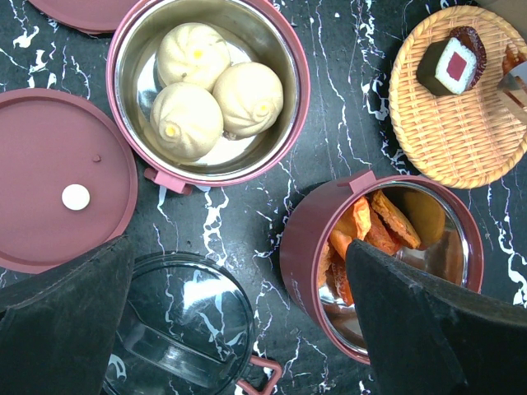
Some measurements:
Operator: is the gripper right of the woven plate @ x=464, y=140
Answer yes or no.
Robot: No
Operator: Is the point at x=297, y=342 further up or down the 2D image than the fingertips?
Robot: Down
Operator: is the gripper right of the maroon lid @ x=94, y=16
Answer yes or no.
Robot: Yes
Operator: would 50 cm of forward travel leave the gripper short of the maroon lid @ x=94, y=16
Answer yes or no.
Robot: No
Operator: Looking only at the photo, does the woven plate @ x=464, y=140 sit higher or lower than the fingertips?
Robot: Higher
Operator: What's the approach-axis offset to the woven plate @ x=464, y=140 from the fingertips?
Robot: 20.1 cm
